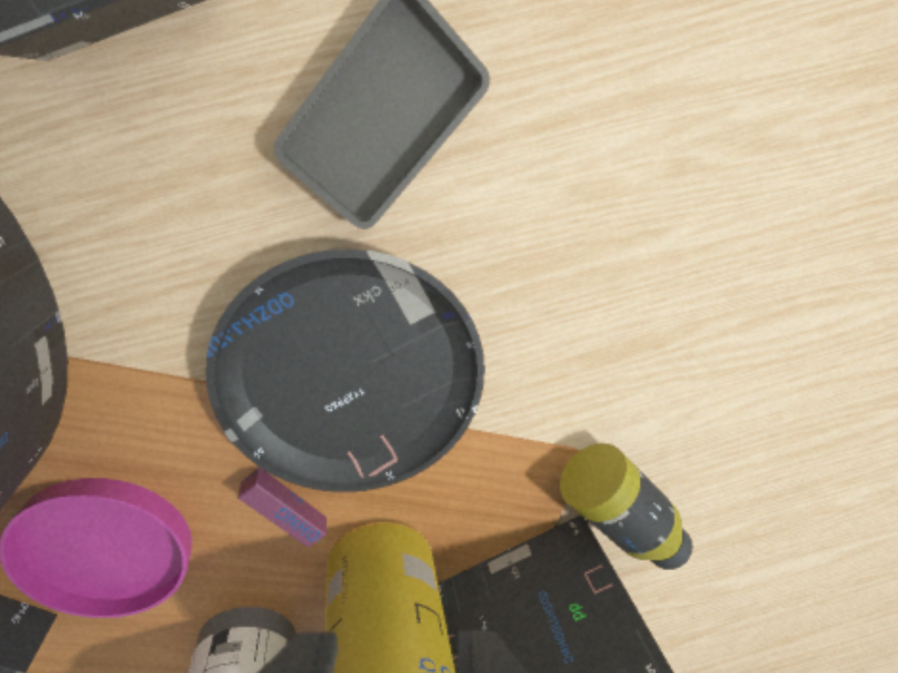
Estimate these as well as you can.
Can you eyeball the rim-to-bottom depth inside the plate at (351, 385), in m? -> approximately 0.010 meters
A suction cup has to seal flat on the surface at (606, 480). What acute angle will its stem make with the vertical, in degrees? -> approximately 90 degrees
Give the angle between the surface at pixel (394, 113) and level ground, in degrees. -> approximately 0 degrees
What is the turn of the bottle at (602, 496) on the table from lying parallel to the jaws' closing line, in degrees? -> approximately 49 degrees
